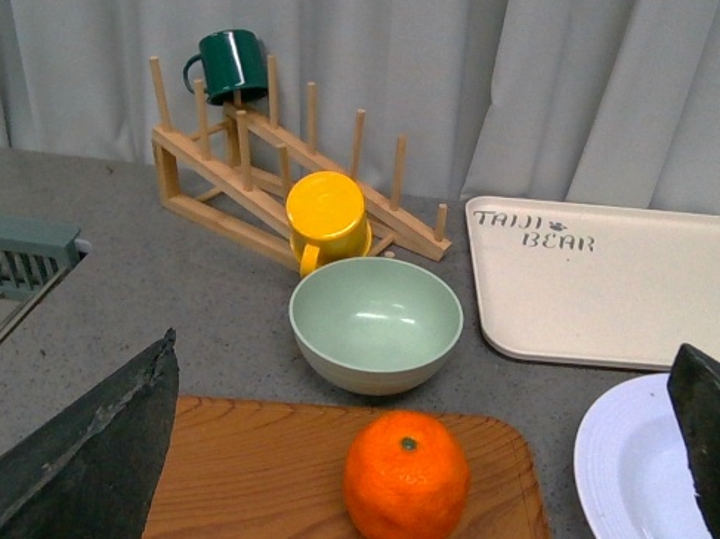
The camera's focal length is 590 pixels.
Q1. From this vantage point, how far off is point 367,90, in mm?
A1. 681 mm

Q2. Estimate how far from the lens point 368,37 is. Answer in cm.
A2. 64.8 cm

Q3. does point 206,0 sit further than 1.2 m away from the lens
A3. nope

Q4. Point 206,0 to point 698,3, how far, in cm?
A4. 51.9 cm

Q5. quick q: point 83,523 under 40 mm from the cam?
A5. nope

